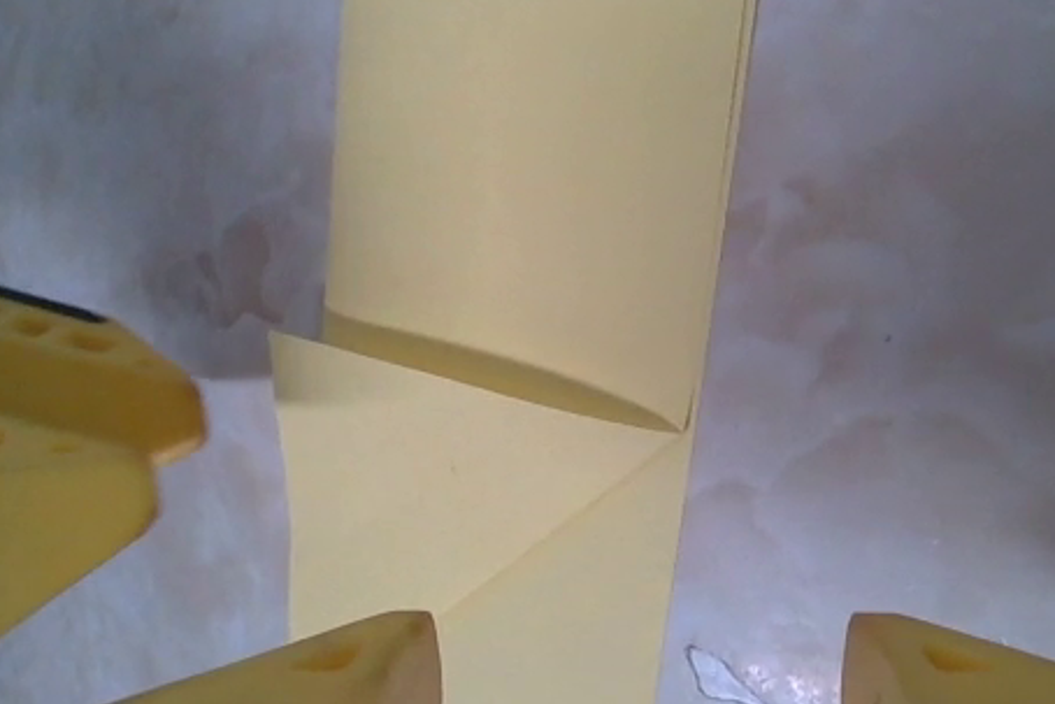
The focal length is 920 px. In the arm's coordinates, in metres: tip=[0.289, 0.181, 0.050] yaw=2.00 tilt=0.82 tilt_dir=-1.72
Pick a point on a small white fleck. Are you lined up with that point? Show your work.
Small white fleck: pixel (730, 684)
Where the gripper would land, going straight down: (840, 567)
Gap right in the picture ≈ -0.018 m
Gap up in the picture ≈ -0.022 m
Picture right, in the arm's axes = (cos(yaw), sin(yaw)) = (cos(2.00), sin(2.00)) = (-0.416, 0.909)
Picture up, in the arm's axes = (-sin(yaw), cos(yaw)) = (-0.909, -0.416)
Move = gap right × picture right + gap up × picture up = -0.018 × (-0.416, 0.909) + (-0.022) × (-0.909, -0.416) = (0.027, -0.007) m
New position = tip + move = (0.289, 0.181) + (0.027, -0.007) = (0.316, 0.174) m
Distance to move = √(0.027² + (-0.007)²) = 0.028 m
Lined up (within 0.02 m)? 0.028 ≥ 0.02, so no
